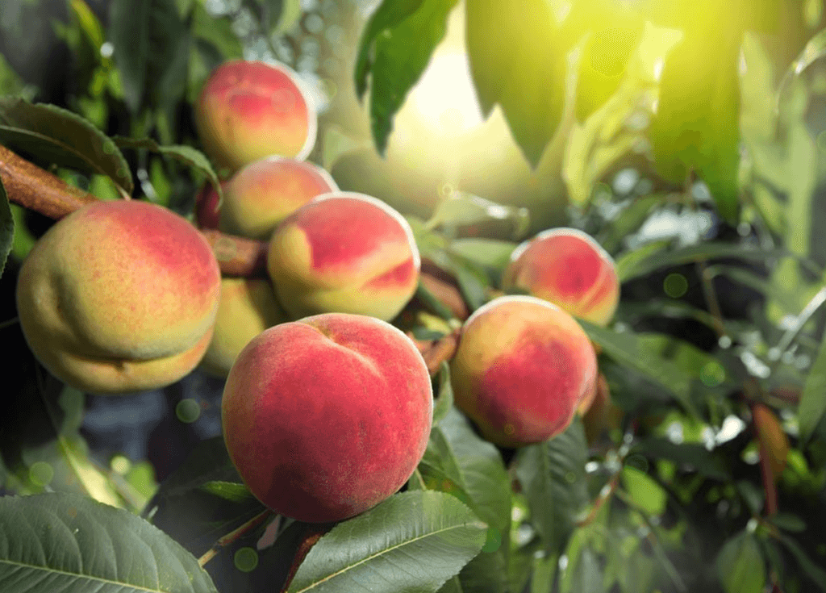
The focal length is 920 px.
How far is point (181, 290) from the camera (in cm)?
36.8
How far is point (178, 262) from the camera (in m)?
0.37
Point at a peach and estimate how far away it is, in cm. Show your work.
Position in the image: (327, 415)
Edges: (243, 478), (415, 348)
Apparent size = √((415 - 243)² + (478 - 348)²) = 216 px
True size ≈ 7.3 cm
Depth = focal length · true size / apparent size = 920 · 7.3 / 216 = 31.1 cm
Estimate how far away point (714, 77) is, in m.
0.40
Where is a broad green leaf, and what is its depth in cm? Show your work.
Position in the image: (701, 115)
Edges: (710, 13), (723, 215)
Apparent size = √((723 - 710)² + (215 - 13)²) = 202 px
True size ≈ 9.0 cm
Depth = focal length · true size / apparent size = 920 · 9.0 / 202 = 41.0 cm
